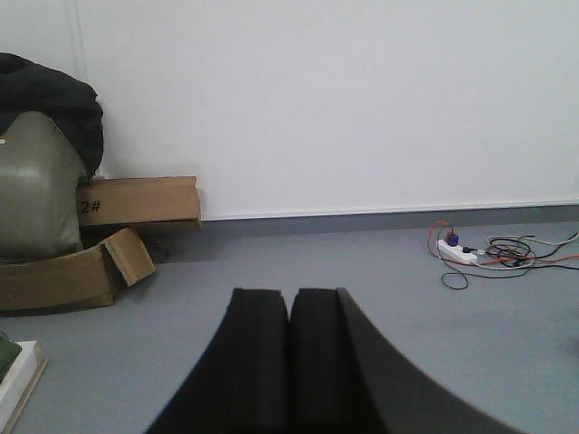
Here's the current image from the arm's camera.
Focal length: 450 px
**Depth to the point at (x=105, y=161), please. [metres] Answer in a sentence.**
In this image, the depth of the point at (x=105, y=161) is roughly 2.06 metres.

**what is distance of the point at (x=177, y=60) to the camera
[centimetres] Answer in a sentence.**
From the viewpoint of this photo, the point at (x=177, y=60) is 193 centimetres away.

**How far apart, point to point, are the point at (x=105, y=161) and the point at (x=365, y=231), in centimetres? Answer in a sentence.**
The real-world distance between the point at (x=105, y=161) and the point at (x=365, y=231) is approximately 130 centimetres.

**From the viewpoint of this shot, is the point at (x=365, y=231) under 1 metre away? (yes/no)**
No

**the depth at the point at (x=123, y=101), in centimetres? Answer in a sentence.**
From the lens, the point at (x=123, y=101) is about 197 centimetres away.

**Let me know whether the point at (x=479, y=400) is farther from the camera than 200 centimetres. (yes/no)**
No

